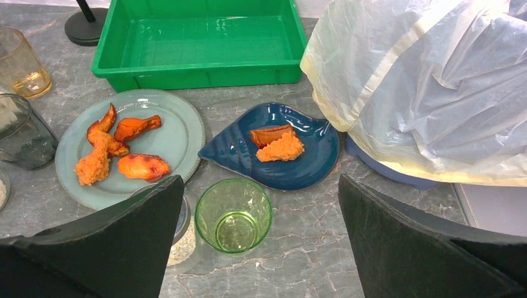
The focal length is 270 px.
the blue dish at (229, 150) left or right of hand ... left
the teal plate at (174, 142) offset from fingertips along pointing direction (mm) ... 198
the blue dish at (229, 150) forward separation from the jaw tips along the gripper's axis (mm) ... 181
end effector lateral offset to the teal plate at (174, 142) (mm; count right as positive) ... -137
